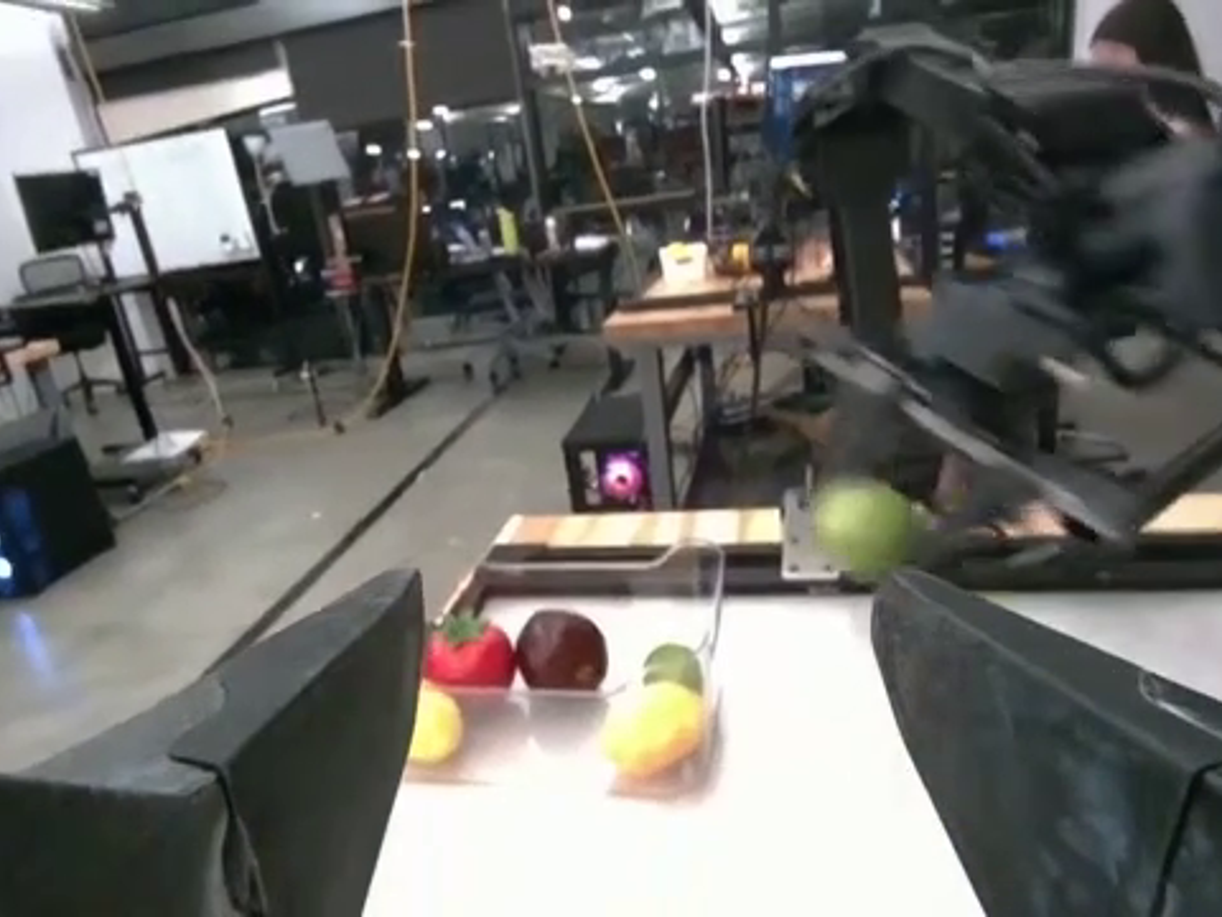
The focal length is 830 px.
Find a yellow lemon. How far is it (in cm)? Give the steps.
Position in the image: (653, 734)
Opposite edges: (608, 758), (699, 697)
Apparent span = sqrt((699 - 608)^2 + (758 - 697)^2) = 110 px
Actual span ≈ 7.0 cm
Distance from the camera = focal length * actual span / apparent span = 830 * 7.0 / 110 = 52.8 cm
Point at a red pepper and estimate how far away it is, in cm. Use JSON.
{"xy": [472, 650], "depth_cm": 60.9}
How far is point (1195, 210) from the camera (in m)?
0.327
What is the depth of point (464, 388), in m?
4.963
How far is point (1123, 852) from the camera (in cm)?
6.4
